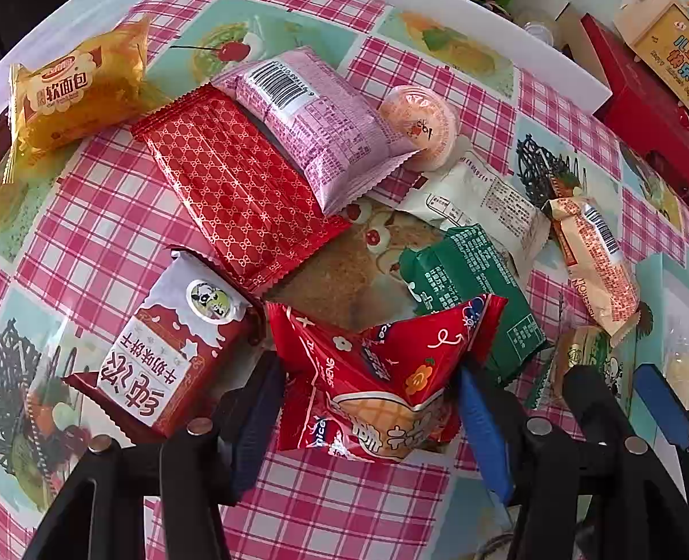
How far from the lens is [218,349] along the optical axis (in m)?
0.12

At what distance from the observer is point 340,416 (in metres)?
0.10

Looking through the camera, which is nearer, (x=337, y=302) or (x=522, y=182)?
(x=337, y=302)

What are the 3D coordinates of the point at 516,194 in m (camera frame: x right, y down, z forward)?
(0.099, -0.049, 0.181)

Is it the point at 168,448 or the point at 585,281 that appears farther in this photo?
the point at 585,281

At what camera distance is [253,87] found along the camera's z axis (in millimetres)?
155

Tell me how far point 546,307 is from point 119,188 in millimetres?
251

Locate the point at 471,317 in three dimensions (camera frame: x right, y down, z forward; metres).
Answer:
(0.041, 0.012, 0.109)

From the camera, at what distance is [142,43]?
14.3 centimetres

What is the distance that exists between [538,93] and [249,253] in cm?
26.4

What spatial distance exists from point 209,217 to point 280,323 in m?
0.07

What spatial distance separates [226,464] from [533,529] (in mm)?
66

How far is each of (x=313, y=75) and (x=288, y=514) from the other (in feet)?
0.68

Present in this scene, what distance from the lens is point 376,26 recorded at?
21.1 centimetres

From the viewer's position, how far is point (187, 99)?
0.534ft

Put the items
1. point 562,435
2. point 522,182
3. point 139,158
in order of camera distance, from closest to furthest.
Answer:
1. point 562,435
2. point 139,158
3. point 522,182

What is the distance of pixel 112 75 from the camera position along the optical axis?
12.8 centimetres

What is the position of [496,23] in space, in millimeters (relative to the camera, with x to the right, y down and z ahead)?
(135, -234, 236)

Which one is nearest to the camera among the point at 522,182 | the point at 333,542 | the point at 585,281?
the point at 333,542

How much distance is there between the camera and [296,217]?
0.16 metres

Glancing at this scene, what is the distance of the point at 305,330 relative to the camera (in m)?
0.10

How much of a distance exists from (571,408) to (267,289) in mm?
139

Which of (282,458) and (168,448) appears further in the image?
(282,458)
